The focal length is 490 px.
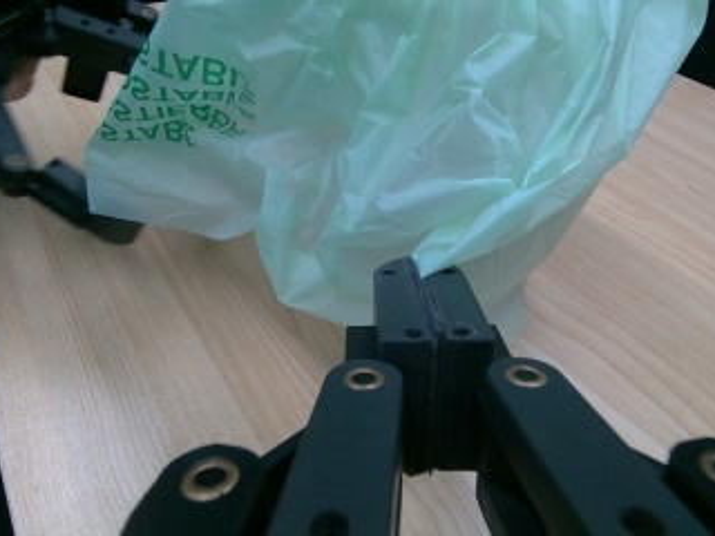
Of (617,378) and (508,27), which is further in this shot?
(617,378)

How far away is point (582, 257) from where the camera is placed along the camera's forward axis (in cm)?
27.7

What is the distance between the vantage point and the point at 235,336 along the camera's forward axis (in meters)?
0.229

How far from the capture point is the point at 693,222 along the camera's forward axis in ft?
1.005

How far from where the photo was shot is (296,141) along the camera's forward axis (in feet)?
0.576

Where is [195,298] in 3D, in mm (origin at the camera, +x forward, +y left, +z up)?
(243, 80, -15)

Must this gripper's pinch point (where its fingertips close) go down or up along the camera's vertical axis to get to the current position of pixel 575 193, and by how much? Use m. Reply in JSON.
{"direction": "up", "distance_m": 0.026}

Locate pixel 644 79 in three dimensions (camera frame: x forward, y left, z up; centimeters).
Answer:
(12.7, -7.8, 5.1)

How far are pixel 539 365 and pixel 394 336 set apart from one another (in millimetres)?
23

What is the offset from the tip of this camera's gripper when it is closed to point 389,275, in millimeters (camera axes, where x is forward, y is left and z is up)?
(0, 5, 5)

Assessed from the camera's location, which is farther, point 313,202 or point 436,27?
point 313,202

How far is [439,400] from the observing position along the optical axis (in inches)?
3.22

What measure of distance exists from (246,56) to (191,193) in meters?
0.059

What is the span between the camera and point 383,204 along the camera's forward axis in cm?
13.5

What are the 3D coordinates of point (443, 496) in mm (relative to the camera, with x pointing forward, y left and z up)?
(182, -33, -87)

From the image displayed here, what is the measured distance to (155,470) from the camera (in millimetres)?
185

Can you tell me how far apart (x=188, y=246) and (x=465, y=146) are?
18.6 centimetres

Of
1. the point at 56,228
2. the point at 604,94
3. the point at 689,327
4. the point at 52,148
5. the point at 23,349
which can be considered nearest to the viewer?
the point at 604,94

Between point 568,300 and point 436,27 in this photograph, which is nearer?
point 436,27

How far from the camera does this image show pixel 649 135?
15.07 inches

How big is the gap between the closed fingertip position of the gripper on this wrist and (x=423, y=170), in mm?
40

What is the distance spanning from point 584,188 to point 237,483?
0.112 meters

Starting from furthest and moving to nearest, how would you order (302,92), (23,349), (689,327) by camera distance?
(689,327)
(23,349)
(302,92)

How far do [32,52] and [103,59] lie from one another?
0.028 metres

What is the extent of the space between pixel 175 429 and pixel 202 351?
37mm

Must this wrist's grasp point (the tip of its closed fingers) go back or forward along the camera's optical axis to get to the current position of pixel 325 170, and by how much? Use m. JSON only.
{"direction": "forward", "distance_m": 0.060}

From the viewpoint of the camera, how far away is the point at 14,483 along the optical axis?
0.590 feet
